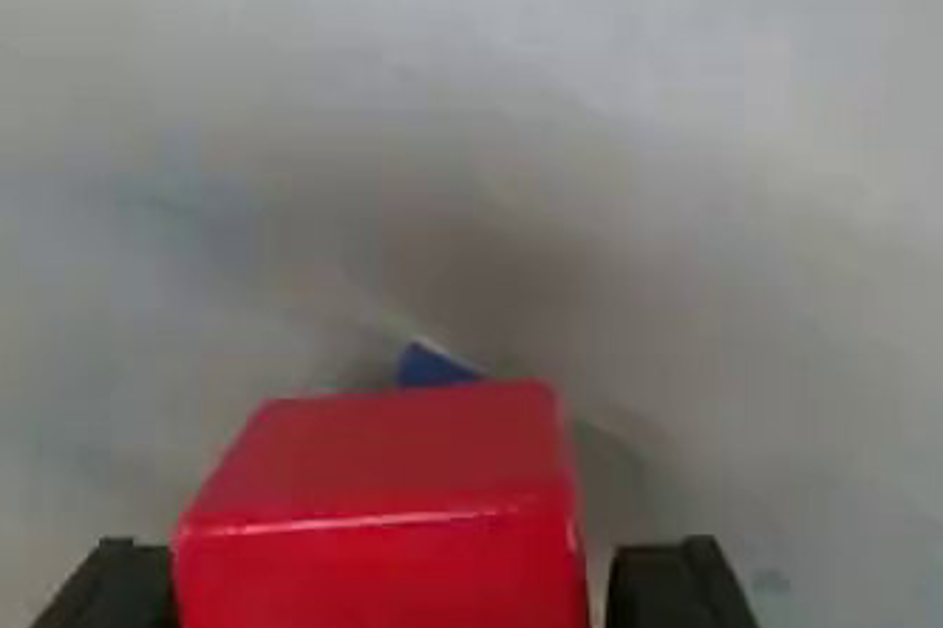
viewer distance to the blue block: 23.1 cm.
